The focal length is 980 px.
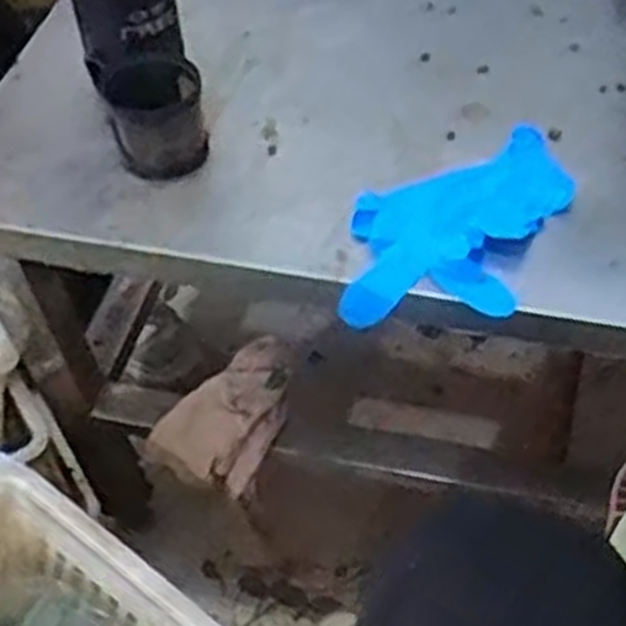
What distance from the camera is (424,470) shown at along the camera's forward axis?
78.4 centimetres

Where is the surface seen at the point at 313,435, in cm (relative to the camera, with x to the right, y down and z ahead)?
(0.1, 10.2, 80.8)

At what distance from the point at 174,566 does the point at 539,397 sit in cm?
42.1

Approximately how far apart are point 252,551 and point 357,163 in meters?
0.433

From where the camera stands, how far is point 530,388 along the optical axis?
1045mm

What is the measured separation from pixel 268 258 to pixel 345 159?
0.102m

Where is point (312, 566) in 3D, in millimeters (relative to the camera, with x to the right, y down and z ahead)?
(-1, 253, 964)

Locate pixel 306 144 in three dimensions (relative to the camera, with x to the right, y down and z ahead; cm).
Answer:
(-0.3, -11.2, 69.0)

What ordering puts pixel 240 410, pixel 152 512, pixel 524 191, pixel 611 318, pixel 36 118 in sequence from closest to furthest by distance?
pixel 611 318, pixel 524 191, pixel 36 118, pixel 240 410, pixel 152 512

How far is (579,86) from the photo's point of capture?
2.361ft

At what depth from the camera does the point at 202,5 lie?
0.770m

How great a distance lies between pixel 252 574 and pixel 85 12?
20.33 inches

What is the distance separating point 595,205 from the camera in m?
0.641

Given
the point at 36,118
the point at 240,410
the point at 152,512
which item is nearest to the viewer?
the point at 36,118

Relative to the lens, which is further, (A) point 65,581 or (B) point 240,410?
(B) point 240,410

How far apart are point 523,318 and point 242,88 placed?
0.903 feet

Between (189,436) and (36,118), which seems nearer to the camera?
(36,118)

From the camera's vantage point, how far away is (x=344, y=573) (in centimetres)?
95.5

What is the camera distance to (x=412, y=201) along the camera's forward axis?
0.641 m

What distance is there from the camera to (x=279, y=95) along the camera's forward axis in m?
0.720

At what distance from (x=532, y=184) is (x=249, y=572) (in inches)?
19.44

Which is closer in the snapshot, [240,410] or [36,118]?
[36,118]

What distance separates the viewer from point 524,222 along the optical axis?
2.022ft
